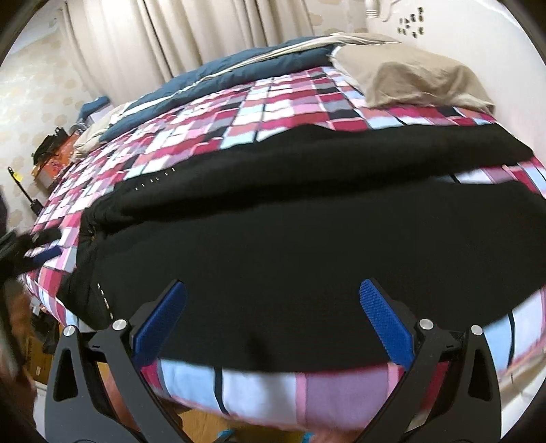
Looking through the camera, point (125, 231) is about 24.5 cm away.
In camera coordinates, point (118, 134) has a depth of 79.6 cm.
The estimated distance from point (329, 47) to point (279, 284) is 90.4 cm.
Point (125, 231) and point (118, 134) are 91.7 cm apart.
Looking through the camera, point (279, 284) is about 16.8 cm away.
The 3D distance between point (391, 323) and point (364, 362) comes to 7.2 cm.
